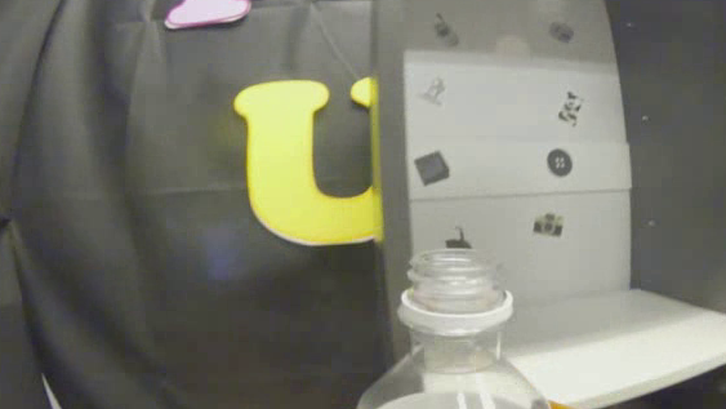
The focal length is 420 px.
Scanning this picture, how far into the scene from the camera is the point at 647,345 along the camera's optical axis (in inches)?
11.96

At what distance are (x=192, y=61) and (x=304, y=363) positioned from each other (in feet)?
2.130

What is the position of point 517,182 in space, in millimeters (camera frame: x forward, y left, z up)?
(498, -197, 32)

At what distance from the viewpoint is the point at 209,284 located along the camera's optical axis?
0.662 metres

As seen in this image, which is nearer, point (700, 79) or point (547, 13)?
point (700, 79)

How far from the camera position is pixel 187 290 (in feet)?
2.164

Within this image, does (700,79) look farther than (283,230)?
No

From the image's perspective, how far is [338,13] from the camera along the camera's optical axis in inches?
28.07

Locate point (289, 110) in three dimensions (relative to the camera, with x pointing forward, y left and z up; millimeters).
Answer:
(678, 130, 179)

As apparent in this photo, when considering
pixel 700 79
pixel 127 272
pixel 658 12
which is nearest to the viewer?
pixel 700 79

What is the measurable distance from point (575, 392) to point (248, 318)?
0.544m

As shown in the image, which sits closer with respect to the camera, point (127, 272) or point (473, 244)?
point (473, 244)

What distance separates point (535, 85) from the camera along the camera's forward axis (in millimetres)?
504

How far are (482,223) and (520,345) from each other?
18.7cm

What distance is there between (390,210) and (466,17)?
437 millimetres

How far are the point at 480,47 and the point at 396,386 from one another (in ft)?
1.720

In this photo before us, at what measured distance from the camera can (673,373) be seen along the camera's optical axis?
0.238 metres

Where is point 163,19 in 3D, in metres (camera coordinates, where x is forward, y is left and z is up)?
(0.704, 0.440, 0.420)

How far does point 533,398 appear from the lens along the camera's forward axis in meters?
0.097

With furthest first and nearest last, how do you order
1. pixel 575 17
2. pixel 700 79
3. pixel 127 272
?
pixel 127 272 > pixel 575 17 > pixel 700 79

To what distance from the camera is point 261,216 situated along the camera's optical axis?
665mm

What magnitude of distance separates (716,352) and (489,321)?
334 millimetres

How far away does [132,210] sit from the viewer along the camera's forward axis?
0.661 meters
